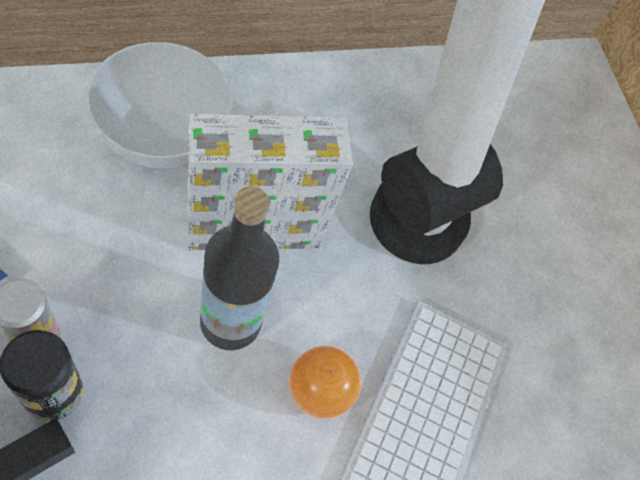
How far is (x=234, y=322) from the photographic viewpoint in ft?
2.604

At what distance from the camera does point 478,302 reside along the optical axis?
0.968 meters

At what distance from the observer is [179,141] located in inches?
39.20

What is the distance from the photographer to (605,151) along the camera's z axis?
1.123m

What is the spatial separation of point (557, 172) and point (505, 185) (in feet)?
0.300

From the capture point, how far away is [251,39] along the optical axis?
1.957 meters

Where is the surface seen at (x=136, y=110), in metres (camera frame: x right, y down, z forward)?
(-0.253, -0.179, 1.003)

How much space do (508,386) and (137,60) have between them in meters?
0.649

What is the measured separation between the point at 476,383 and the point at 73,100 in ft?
2.153

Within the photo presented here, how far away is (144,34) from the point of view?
1.903 meters

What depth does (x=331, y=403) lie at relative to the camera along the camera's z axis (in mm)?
806

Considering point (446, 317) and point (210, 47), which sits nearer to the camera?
point (446, 317)

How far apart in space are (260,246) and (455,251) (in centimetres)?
38.6

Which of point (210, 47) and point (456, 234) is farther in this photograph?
point (210, 47)

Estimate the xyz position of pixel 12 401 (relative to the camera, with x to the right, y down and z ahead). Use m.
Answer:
(-0.343, 0.180, 0.812)

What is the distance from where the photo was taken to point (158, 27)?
1.921 meters

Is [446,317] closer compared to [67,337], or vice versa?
[67,337]
